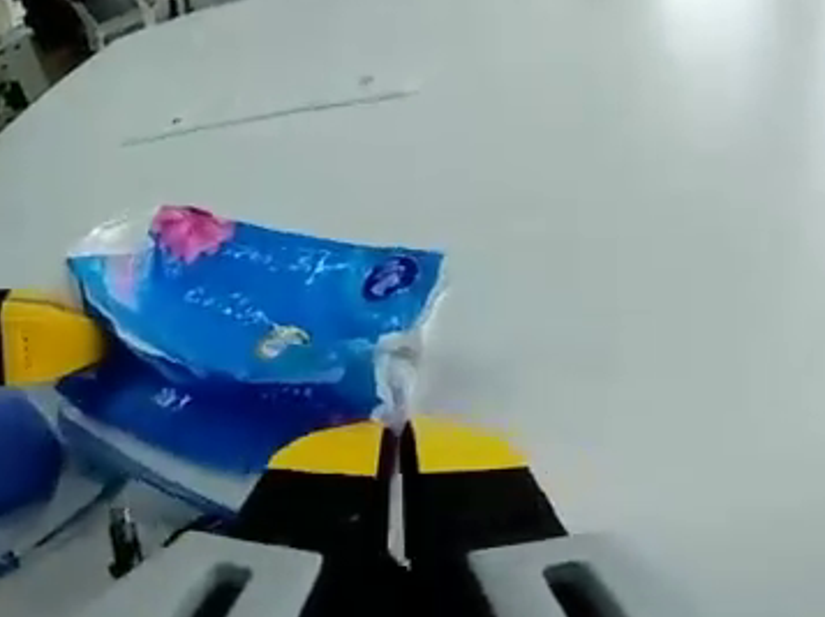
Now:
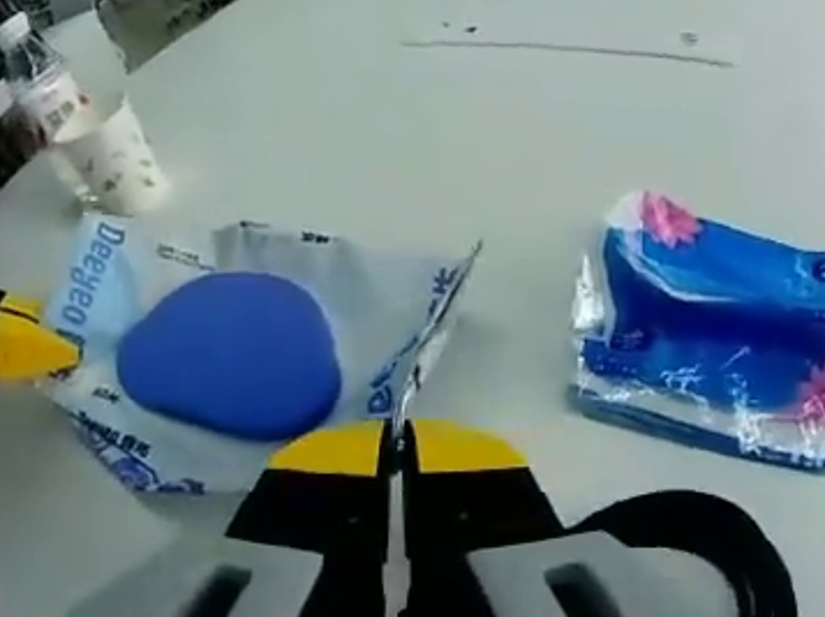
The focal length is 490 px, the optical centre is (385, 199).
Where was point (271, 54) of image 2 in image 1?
[26, 169]
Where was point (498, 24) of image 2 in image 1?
[200, 105]
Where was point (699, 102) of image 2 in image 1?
[356, 133]
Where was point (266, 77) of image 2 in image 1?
[19, 192]
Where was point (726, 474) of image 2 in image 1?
hidden
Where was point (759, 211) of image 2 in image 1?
[392, 219]
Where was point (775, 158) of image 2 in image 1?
[424, 164]
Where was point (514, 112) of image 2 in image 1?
[188, 184]
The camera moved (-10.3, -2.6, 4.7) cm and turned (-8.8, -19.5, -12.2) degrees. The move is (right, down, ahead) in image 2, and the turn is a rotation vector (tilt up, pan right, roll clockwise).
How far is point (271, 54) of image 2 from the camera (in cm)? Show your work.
Same point in image 1: (26, 169)
Lens distortion: too large to triangulate
Depth ≈ 54.1 cm
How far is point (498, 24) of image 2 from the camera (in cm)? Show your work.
Same point in image 1: (200, 105)
Lens distortion: too large to triangulate
Depth ≈ 44.6 cm
